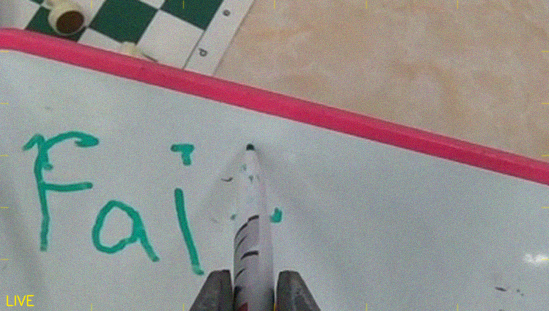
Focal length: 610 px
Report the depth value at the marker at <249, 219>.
0.176 m
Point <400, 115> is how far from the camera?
0.441 m
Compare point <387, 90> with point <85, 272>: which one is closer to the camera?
point <85, 272>
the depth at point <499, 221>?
0.197 m
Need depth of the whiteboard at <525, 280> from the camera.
0.204 m
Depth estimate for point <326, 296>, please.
0.214 m
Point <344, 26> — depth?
0.461 m
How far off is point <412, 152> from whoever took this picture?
0.191 m
